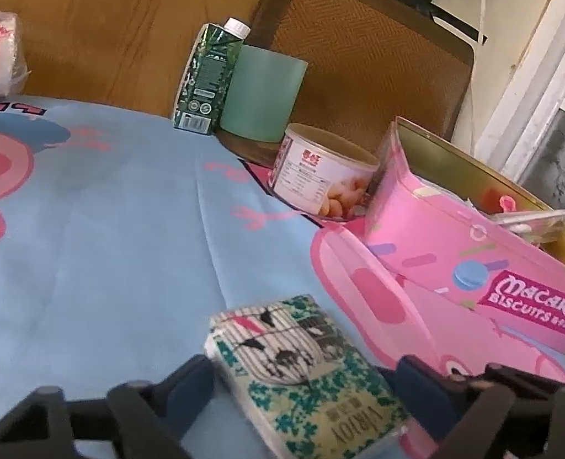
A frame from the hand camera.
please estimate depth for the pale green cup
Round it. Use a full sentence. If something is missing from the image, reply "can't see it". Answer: The pale green cup sits 0.42 metres from the camera.
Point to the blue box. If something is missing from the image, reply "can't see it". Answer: can't see it
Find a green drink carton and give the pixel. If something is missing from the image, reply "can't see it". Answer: x=210, y=76
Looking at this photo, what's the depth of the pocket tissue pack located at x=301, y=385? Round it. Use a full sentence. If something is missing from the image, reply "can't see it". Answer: The depth of the pocket tissue pack located at x=301, y=385 is 0.14 metres.
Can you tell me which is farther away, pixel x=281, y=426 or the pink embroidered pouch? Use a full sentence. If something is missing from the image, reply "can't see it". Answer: can't see it
